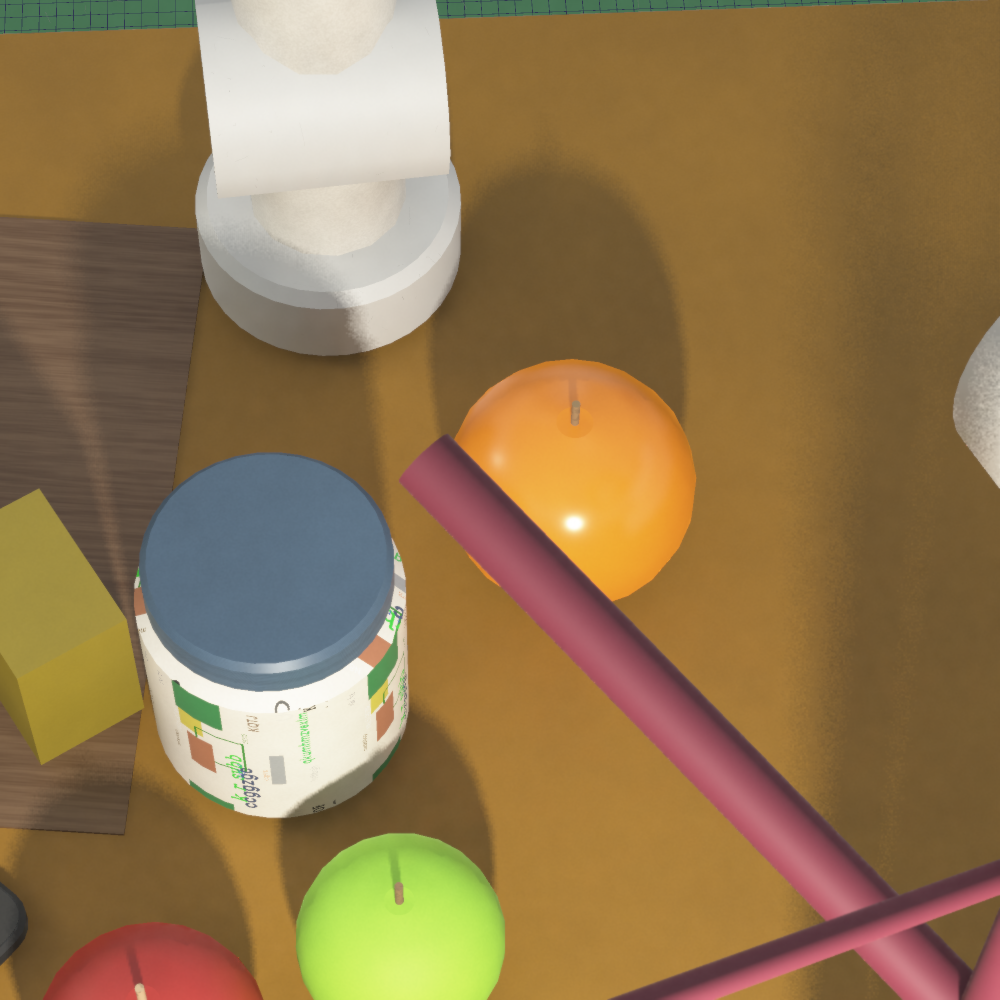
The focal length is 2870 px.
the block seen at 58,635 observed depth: 32.8 in
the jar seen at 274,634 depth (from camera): 31.2 in
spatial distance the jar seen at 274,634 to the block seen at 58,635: 3.1 in
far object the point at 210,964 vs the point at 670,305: The point at 670,305
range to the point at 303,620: 31.3 in
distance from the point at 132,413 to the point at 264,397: 1.7 in
